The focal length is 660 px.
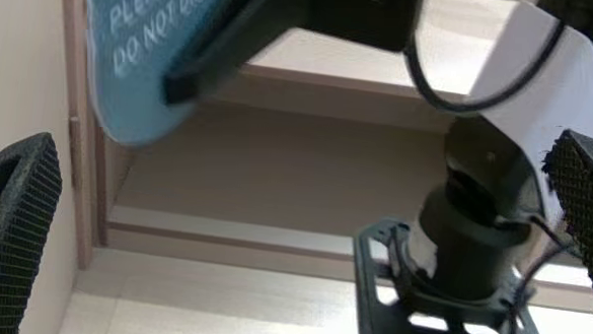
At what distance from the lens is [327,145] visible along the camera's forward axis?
1.536 metres

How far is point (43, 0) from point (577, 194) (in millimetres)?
798

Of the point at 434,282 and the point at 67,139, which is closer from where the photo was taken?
the point at 434,282

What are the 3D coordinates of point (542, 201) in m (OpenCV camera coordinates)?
(0.176, 0.025, 0.484)

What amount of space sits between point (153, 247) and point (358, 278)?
0.718 meters

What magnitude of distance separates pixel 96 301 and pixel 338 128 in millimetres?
746

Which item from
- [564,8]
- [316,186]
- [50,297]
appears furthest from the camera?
[316,186]

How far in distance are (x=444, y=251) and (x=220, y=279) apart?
2.381 ft

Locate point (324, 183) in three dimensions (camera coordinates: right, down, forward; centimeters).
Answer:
(5.9, 3.4, 141.6)

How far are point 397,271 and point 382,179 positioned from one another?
3.063 ft

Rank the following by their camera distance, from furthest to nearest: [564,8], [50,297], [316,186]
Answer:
[316,186] > [50,297] > [564,8]

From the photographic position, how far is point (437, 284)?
531mm

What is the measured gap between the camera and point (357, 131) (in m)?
1.613

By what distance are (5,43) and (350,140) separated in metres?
0.993

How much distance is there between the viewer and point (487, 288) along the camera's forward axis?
1.725ft

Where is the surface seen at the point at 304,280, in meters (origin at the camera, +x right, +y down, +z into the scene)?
(0.014, 0.210, 1.222)

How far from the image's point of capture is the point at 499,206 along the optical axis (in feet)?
1.601

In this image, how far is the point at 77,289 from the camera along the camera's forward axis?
1096 mm

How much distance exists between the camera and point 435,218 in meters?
0.525

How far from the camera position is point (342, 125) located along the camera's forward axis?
1.625m

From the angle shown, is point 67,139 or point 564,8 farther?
point 67,139

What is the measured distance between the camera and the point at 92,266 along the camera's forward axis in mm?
1144

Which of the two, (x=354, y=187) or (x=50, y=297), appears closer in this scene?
(x=50, y=297)
